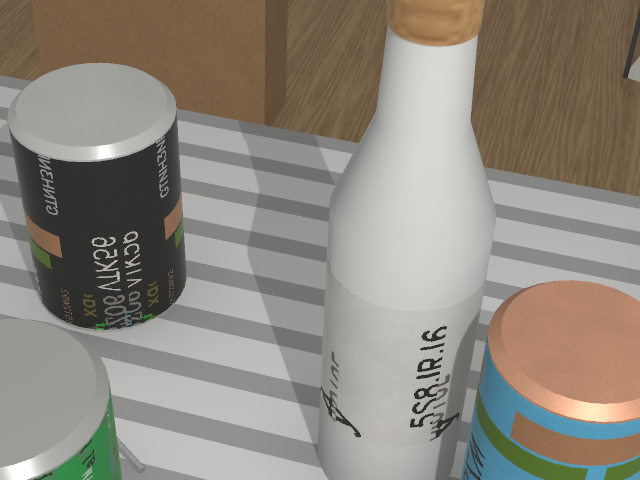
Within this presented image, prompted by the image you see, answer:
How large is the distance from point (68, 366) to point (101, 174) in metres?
0.122

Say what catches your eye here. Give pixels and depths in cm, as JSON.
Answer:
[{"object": "can", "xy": [101, 193], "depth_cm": 48.7}]

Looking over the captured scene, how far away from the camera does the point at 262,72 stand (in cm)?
195.6

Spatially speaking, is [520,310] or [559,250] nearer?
[520,310]

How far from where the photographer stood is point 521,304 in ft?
1.292

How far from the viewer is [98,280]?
519 mm

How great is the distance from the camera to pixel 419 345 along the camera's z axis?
0.411 m

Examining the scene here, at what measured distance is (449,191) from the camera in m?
0.377

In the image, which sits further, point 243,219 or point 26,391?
point 243,219

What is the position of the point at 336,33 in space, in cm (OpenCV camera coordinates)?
(3.4, -42.8, 234.2)

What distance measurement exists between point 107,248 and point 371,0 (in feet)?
6.640

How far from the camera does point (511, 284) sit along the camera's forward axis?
22.90 inches

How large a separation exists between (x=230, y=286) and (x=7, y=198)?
0.468 feet

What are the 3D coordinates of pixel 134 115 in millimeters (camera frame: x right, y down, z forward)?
(-81, -54, 494)

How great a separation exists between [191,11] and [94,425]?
1.620 m

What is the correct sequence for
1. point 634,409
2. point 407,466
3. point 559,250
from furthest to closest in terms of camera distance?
point 559,250 > point 407,466 > point 634,409

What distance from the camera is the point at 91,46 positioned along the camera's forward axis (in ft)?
6.633

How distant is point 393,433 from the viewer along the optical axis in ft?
1.453
